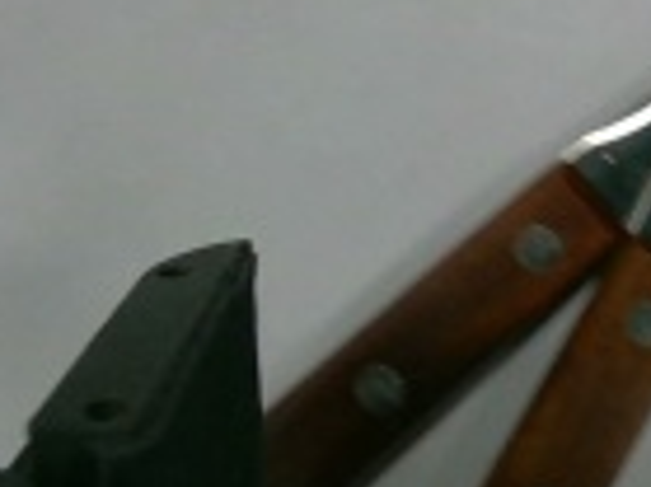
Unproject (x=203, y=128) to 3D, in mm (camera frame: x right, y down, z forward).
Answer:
(-16, -16, 142)

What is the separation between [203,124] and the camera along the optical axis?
0.142m

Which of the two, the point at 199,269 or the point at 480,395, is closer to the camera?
the point at 199,269

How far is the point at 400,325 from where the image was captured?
0.442 ft

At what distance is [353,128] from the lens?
0.140m

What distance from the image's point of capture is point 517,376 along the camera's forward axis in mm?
137

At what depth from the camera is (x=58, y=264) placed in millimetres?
143

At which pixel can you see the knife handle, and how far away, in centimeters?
(564, 465), 13.1 centimeters

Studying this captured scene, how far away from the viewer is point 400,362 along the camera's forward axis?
134mm

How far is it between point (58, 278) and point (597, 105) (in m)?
0.077

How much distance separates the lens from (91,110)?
5.64 inches

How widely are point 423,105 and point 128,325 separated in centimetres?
6.7

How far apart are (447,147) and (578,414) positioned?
4.0 cm

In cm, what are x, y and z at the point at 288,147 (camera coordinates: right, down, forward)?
(-0.5, -1.3, 14.1)

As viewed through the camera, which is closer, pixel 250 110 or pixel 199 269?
pixel 199 269

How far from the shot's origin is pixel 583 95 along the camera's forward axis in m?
0.137

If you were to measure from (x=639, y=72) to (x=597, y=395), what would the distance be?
0.045m
